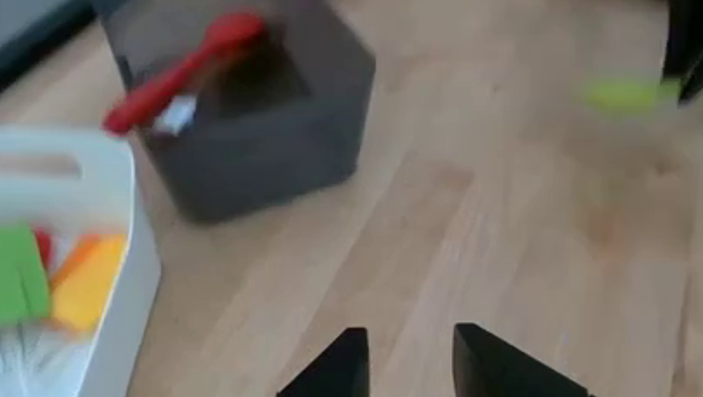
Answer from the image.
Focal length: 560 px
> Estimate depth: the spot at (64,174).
About 30.2 centimetres.
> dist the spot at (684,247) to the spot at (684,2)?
It comes to 15.2 centimetres.
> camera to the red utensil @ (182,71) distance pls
Roughly 34.7 centimetres.
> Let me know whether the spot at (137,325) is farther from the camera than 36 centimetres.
No.
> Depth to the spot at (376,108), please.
Roughly 41.8 centimetres.
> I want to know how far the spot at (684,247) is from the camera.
I'd estimate 33.7 centimetres.
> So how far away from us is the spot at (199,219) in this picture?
It's about 34.2 centimetres away.
